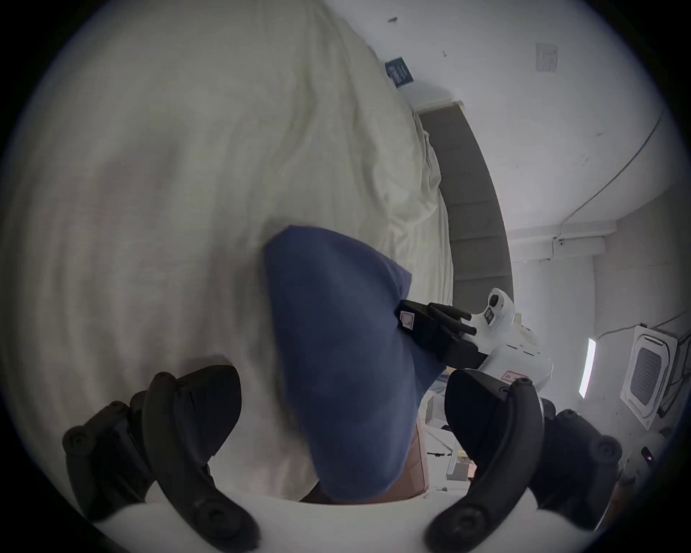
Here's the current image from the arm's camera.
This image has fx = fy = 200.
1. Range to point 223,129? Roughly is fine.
The estimated depth of point 223,129 from the camera is 8 centimeters.
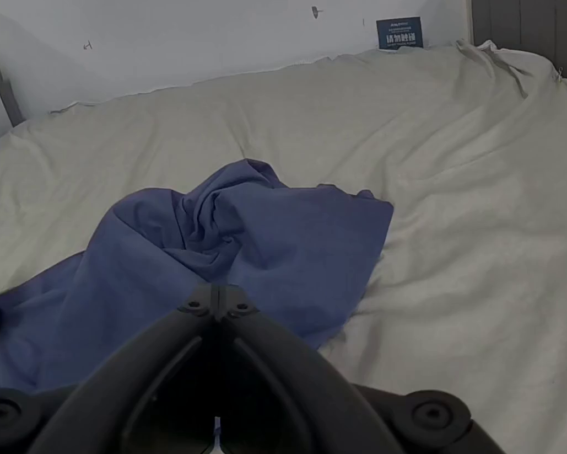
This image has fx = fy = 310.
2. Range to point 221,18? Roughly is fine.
The estimated depth of point 221,18 from the camera is 94 centimeters.
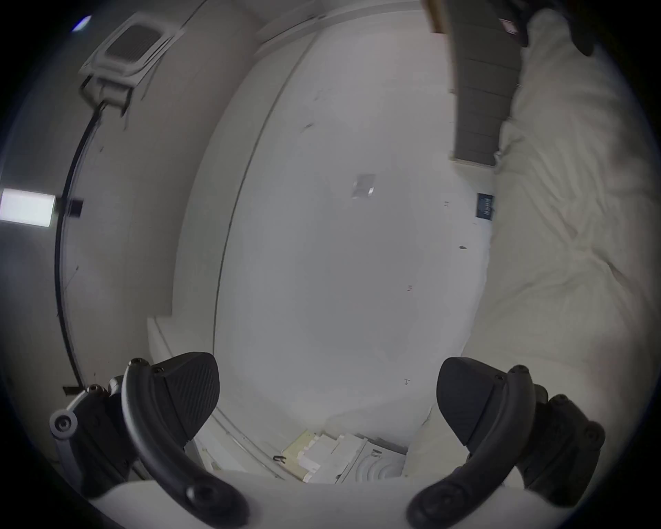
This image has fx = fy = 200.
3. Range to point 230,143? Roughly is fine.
The estimated depth of point 230,143 from the camera is 269 centimeters.
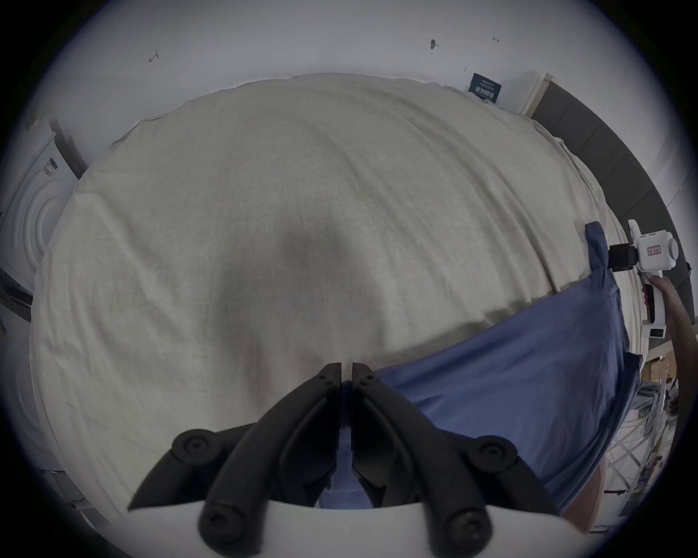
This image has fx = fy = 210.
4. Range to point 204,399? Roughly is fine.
The estimated depth of point 204,399 from the camera is 10 centimeters.
